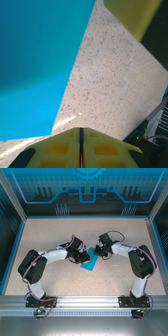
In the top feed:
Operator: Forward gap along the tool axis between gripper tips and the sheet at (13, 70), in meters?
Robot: 0.029 m
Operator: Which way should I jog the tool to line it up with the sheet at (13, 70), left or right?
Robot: Left
